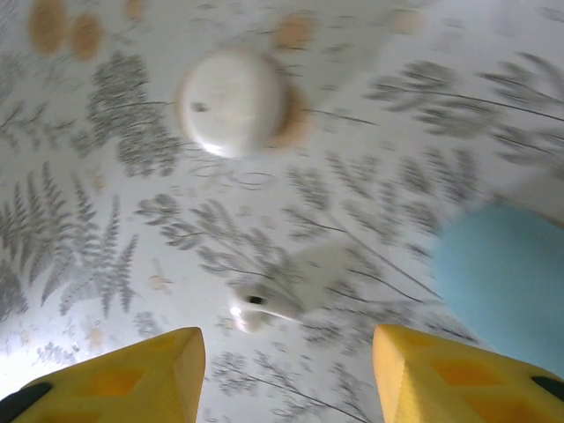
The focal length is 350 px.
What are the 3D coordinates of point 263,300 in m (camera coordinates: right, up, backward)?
(-0.010, -0.040, -0.154)

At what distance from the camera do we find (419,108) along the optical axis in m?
0.13

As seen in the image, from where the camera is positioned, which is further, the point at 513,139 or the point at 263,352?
the point at 263,352

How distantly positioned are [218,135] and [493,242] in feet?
0.37

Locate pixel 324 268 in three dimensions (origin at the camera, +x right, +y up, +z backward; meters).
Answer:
(0.018, -0.025, -0.154)

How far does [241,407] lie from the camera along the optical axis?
0.18m

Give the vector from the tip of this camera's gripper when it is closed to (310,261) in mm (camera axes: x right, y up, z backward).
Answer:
(11, 13, -63)

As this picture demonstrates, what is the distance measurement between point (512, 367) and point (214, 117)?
0.13 m

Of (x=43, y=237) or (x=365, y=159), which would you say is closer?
(x=365, y=159)

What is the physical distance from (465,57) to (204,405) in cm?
20.6

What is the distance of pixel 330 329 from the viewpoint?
15.4 cm

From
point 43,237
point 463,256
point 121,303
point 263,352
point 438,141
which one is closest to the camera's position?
point 463,256

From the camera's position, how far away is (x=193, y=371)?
0.274 ft

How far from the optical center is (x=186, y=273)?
18.7 cm

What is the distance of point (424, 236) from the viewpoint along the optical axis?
136 millimetres

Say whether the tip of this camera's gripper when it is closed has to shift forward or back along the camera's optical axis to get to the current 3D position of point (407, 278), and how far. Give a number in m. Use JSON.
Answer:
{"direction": "forward", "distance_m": 0.046}

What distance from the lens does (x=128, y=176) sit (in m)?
0.20

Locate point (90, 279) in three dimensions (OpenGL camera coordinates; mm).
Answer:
(-126, -44, -221)

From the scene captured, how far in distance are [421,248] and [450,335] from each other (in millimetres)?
35

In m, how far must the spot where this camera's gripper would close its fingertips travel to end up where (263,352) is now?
0.08

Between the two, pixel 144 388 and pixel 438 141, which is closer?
pixel 144 388

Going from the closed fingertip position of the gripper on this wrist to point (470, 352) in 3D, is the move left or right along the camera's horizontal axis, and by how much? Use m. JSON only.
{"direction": "right", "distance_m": 0.038}

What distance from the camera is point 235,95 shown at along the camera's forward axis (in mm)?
144

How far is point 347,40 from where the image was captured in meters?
0.14

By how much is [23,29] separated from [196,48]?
156mm

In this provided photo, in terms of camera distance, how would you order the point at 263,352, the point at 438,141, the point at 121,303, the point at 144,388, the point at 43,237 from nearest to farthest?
1. the point at 144,388
2. the point at 438,141
3. the point at 263,352
4. the point at 121,303
5. the point at 43,237

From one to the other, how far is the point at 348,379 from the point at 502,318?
0.241 ft
